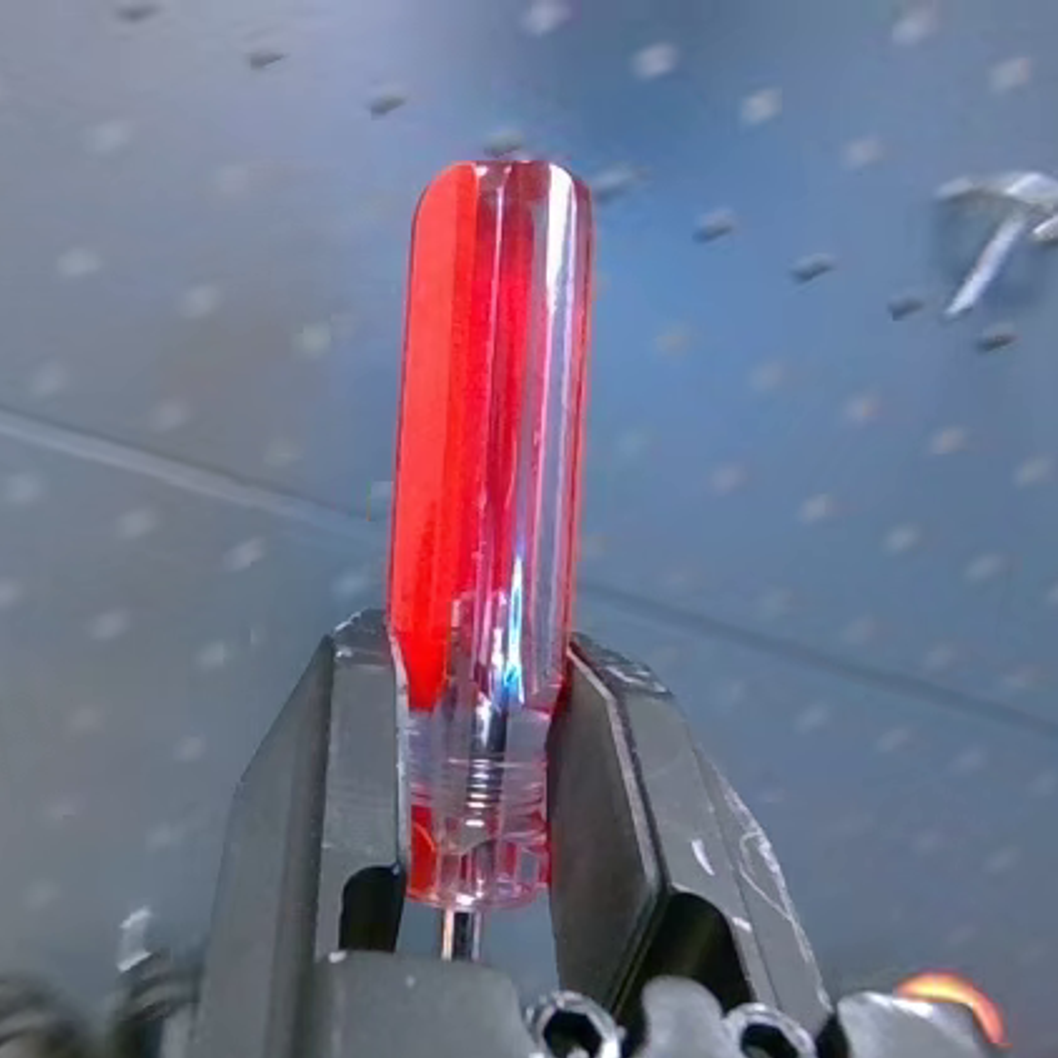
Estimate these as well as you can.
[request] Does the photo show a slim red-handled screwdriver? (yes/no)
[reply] yes
